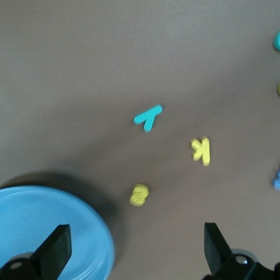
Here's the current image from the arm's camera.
Prompt: Where's the blue plate at (33, 227) relative to the claw, left or right? Tell me briefly.
Response: Left.

Prompt: If we only count the gripper's forward direction, how far is the blue plate at (33, 227) from the fingertips, in meters? Tell me briefly.
Response: 0.126 metres ahead.

